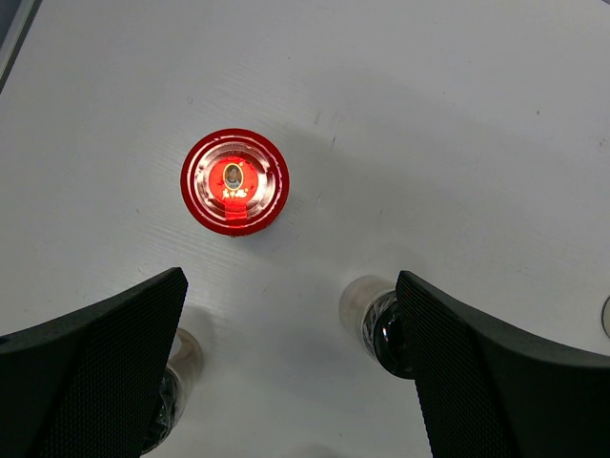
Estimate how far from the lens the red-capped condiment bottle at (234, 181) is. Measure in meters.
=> ~0.226 meters.
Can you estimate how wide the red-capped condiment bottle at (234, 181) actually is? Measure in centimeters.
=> ~6.5 centimeters.
